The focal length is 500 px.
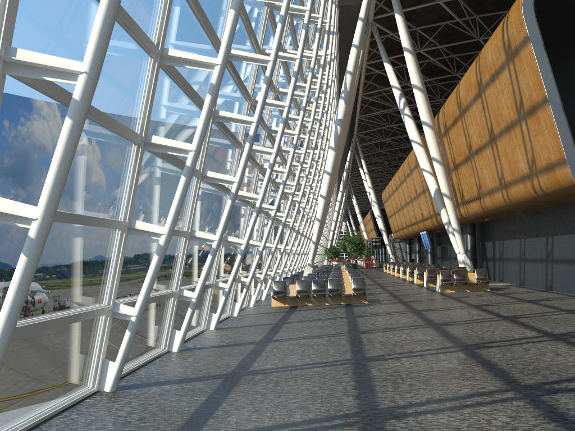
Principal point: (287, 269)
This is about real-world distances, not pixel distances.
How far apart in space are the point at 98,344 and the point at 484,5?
35.6m

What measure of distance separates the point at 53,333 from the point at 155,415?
142 cm

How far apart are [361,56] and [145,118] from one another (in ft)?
77.9

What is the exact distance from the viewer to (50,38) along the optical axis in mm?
4314

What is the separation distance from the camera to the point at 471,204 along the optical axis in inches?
842

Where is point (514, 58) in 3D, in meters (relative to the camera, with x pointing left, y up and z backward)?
(-6.16, 5.73, -13.43)

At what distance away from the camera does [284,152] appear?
55.8 ft

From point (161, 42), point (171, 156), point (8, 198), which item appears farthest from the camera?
point (171, 156)

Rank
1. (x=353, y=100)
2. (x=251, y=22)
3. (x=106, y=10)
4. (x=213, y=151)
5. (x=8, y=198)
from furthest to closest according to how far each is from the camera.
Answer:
(x=353, y=100) → (x=251, y=22) → (x=213, y=151) → (x=8, y=198) → (x=106, y=10)

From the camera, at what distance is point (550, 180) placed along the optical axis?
1350 centimetres

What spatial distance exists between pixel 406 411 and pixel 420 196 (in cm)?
2820

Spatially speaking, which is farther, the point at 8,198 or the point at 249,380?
the point at 249,380

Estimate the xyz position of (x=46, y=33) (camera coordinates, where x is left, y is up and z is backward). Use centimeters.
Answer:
(207, 202, -425)

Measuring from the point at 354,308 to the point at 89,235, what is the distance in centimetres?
1044

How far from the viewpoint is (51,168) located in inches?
144

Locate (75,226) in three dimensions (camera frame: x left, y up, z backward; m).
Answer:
(2.29, 0.46, -5.35)

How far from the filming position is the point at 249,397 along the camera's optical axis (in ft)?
19.4

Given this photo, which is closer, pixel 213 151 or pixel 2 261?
pixel 2 261

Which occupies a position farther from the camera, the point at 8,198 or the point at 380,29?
the point at 380,29

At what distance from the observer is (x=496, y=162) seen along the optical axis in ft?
55.8

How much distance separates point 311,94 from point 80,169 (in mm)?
19812

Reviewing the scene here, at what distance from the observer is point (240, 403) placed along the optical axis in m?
5.68

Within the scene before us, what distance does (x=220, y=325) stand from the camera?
495 inches
